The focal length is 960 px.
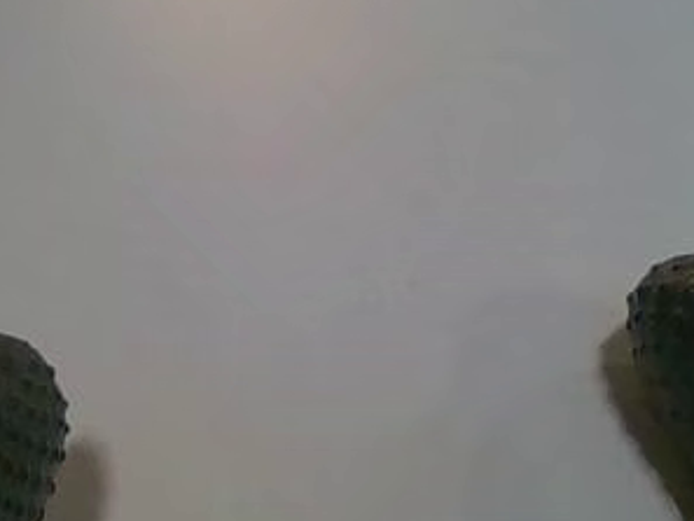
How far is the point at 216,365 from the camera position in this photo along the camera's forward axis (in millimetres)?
123

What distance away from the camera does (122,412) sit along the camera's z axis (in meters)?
0.12

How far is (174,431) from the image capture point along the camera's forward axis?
116mm

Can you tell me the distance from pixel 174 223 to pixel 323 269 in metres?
0.03

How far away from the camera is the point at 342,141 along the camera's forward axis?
0.15 metres

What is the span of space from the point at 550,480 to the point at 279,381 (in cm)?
3.5

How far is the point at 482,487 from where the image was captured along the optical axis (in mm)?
105

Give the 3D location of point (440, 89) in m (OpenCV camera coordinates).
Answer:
(0.015, -0.027, 0.154)

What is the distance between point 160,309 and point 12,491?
0.05 metres

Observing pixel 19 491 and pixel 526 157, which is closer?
pixel 19 491

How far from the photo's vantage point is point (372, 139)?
0.15 meters

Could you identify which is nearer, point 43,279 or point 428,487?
point 428,487

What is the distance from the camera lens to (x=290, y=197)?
143 millimetres

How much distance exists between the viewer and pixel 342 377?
11.8 centimetres

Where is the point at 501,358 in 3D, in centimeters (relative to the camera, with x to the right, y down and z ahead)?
(1.9, 1.2, 11.6)

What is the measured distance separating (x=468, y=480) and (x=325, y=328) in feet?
0.10

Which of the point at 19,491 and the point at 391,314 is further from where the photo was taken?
the point at 391,314

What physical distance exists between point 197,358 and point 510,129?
0.191 feet

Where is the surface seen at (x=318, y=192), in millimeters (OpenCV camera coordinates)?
(-4, -10, 143)

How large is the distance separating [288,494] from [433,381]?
0.073ft

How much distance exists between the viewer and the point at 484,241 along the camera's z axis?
129 millimetres
